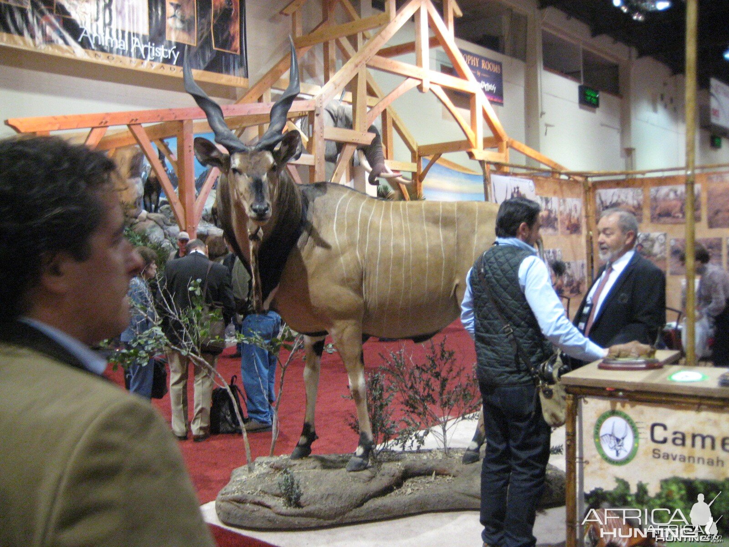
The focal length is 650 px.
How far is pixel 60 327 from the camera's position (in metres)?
0.93

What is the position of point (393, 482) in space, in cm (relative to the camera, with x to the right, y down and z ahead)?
(18, 129, 401)

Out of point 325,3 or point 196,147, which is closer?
point 196,147

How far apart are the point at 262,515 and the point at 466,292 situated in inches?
67.9

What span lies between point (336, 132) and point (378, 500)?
5.08m

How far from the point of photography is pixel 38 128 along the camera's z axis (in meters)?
6.62

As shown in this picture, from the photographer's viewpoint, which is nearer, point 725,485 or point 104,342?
point 725,485

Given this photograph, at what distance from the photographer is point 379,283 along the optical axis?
4.05m

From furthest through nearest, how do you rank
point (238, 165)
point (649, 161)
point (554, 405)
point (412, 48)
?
point (649, 161)
point (412, 48)
point (238, 165)
point (554, 405)

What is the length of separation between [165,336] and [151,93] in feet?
21.5

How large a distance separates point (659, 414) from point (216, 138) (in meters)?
2.79

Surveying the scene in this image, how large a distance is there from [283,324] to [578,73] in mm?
16882

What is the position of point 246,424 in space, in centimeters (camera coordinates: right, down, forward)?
(-104, 133, 574)

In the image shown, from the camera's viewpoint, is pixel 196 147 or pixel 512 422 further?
pixel 196 147

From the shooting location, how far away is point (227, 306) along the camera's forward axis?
551 centimetres

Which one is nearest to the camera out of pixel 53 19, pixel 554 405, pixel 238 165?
pixel 554 405

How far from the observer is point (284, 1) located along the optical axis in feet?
38.2

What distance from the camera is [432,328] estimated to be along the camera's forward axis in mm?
4363

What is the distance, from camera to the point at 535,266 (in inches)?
115

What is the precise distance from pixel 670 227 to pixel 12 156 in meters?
6.02

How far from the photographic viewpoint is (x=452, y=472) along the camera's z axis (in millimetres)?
4191

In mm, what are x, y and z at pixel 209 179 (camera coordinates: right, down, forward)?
(-1849, -1116, 7746)

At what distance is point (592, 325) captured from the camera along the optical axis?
3.37 m
